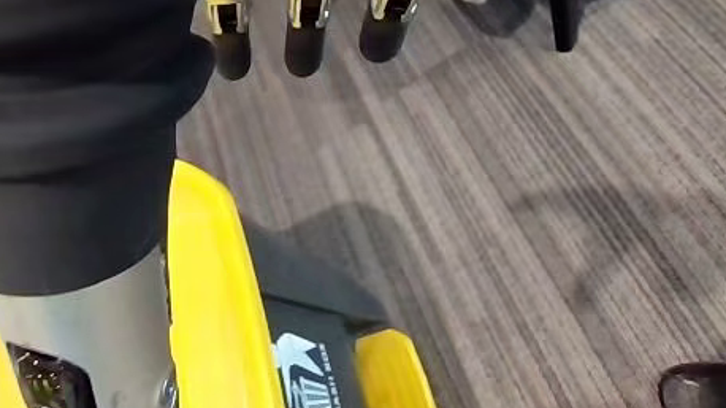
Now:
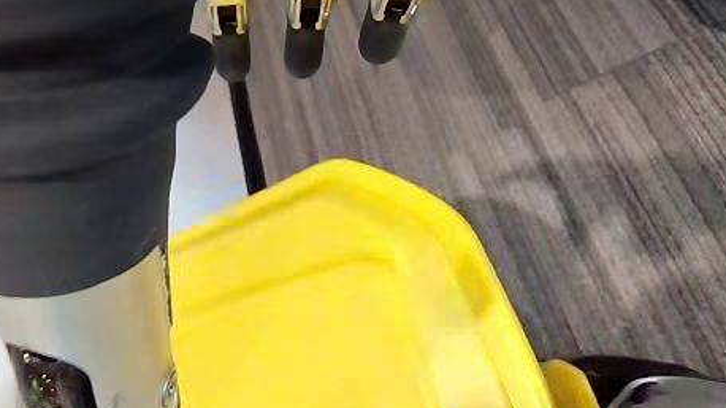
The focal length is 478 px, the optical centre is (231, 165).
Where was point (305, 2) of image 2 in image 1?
on the gripper
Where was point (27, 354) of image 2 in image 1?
on the gripper
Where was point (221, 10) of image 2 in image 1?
on the gripper
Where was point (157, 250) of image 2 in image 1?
on the gripper
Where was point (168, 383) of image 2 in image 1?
on the gripper
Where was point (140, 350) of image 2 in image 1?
on the gripper
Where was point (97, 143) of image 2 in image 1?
on the gripper
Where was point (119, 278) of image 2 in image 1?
on the gripper
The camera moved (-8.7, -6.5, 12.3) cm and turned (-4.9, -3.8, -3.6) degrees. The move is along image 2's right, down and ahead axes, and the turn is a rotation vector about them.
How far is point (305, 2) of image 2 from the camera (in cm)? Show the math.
Match in image 1: it moves with the camera, so can't triangulate
Depth by eye ~ 15.7 cm
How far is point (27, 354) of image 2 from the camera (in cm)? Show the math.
Match in image 1: it moves with the camera, so can't triangulate
Depth by eye ~ 6.5 cm
